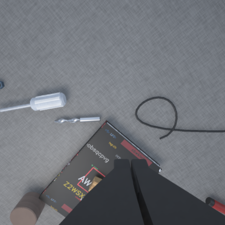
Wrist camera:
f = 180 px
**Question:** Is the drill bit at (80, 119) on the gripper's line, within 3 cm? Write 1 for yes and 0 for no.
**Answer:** 0

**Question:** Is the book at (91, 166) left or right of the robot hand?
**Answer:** Confirmed: left.

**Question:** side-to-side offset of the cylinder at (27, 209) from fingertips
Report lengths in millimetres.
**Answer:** Roughly 162 mm left for the cylinder at (27, 209).

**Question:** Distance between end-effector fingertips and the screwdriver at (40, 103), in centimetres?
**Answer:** My estimate: 23.8 cm.

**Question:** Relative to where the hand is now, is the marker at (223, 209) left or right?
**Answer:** I'd say right.

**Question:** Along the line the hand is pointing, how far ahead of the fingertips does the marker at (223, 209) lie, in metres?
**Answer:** Something like 0.206 m.

